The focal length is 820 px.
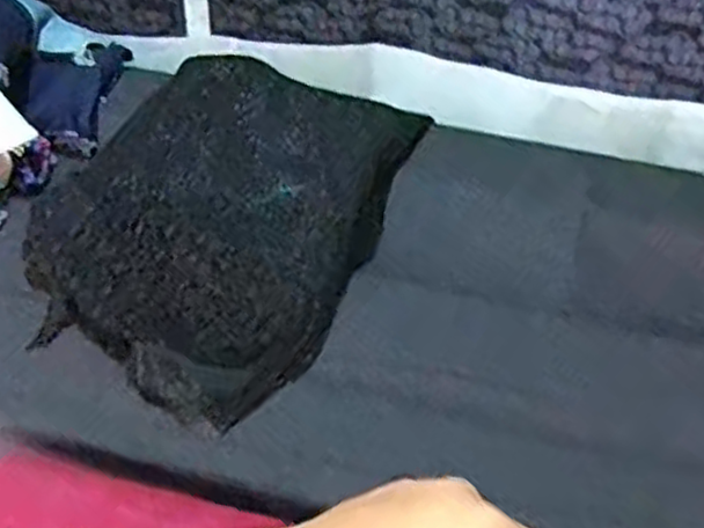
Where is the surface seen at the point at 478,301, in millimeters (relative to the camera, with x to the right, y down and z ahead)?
(108, 32, 716)

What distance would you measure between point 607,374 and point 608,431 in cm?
5.4

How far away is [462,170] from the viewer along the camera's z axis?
82.9 cm

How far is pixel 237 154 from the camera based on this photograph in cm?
75.6

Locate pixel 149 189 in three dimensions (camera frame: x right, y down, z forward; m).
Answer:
(-0.176, -0.065, 0.705)

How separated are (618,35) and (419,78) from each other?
241 mm

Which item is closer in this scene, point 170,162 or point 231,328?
point 231,328

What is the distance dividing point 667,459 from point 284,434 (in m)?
0.282

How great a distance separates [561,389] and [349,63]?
1.892 ft

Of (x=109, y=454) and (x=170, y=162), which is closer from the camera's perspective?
(x=109, y=454)

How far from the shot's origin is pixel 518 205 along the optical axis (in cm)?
80.4

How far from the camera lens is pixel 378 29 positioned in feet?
3.451

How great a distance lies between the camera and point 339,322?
66.5cm

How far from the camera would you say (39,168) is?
80.1cm

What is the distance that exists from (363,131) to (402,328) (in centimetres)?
24.7

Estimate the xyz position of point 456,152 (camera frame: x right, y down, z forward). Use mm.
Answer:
(106, -114, 853)

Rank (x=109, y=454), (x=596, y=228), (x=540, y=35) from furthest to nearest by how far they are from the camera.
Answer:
(x=540, y=35)
(x=596, y=228)
(x=109, y=454)

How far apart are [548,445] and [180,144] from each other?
414mm

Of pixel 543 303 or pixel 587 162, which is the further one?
pixel 587 162

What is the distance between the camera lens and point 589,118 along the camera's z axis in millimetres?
1029

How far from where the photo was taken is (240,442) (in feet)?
1.970

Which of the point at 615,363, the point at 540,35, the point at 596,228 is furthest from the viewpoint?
the point at 540,35

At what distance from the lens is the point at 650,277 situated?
2.474 feet
